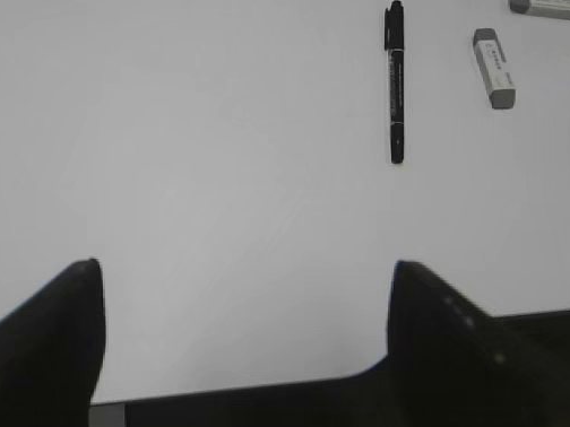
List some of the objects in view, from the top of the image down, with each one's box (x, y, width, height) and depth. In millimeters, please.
- black marker pen: [385, 0, 20, 164], 433 mm
- gray small box: [473, 28, 43, 82], 416 mm

